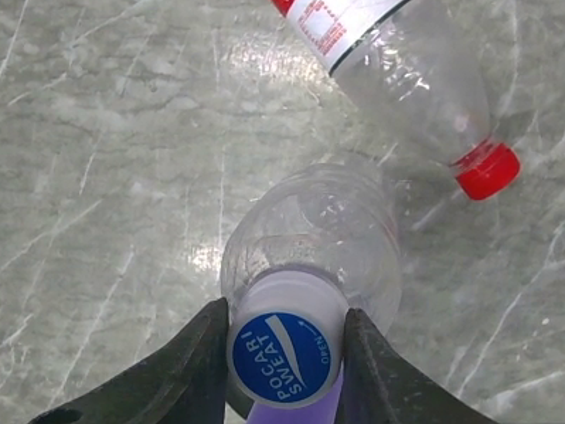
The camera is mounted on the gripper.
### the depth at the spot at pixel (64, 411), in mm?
77 mm

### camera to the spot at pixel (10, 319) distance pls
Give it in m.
0.404 m

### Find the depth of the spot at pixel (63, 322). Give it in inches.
15.6 in

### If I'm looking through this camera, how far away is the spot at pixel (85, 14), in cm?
34.9 cm

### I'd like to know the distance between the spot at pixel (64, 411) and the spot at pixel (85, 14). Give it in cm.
32.2 cm

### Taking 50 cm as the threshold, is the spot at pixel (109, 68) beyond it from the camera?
nope

